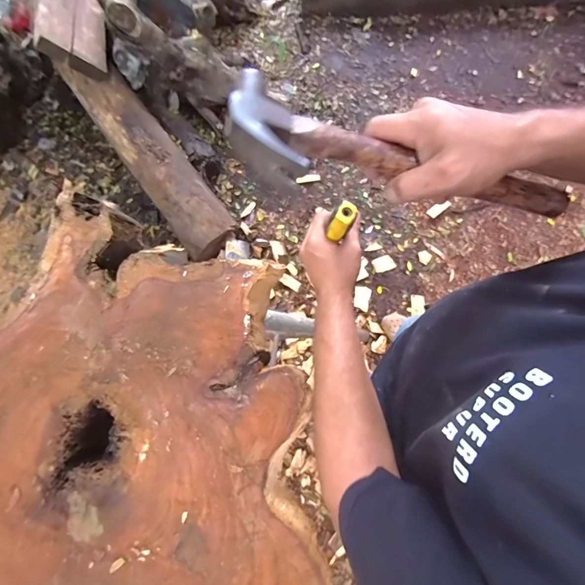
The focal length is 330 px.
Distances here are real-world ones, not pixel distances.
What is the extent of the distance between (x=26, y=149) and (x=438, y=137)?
2.211 meters

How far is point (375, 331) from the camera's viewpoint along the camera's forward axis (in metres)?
1.427

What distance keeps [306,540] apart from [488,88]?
202.8cm

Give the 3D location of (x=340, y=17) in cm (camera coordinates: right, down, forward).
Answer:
(25.0, -143.1, 172.8)

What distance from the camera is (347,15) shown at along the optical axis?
172.9 centimetres

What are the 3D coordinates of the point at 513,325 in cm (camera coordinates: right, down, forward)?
(17.5, 2.6, 26.3)

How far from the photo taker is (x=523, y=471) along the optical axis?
7.07 inches

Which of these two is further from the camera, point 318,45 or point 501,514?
point 318,45

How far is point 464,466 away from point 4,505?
66.5cm

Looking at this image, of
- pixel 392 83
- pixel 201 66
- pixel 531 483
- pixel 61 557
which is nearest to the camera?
pixel 531 483

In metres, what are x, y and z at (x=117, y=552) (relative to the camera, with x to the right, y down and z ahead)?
(-0.255, 0.379, 0.483)

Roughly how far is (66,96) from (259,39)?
109.6cm

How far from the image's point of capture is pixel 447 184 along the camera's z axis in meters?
0.264

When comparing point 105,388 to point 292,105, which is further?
point 292,105

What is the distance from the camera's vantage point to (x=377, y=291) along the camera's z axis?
4.838 ft

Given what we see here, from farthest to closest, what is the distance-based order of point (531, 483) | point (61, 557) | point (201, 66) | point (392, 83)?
1. point (392, 83)
2. point (201, 66)
3. point (61, 557)
4. point (531, 483)

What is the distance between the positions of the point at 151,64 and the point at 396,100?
1140 mm

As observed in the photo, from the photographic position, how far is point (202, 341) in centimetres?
53.5

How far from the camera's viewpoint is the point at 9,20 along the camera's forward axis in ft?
4.199

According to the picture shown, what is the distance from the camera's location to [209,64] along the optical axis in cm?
143.4

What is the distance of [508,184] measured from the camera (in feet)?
1.018

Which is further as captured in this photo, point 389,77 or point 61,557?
point 389,77

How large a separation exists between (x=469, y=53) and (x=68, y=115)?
2.119 meters
